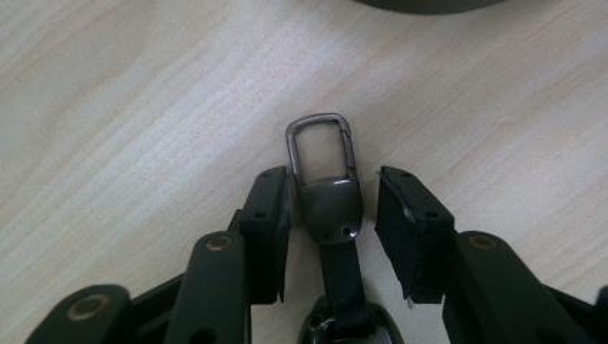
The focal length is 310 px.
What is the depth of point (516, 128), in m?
0.11
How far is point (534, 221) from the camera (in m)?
0.11
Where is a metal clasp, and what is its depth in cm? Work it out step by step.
Position in the image: (323, 154)
Edge pixels: (295, 184), (355, 173)
Apparent size = sqrt((355 - 295)**2 + (184 - 173)**2) = 61 px
Physical size ~ 2.0 cm
Distance = focal length * physical size / apparent size = 310 * 2.0 / 61 = 10.2 cm
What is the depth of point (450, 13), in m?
0.10
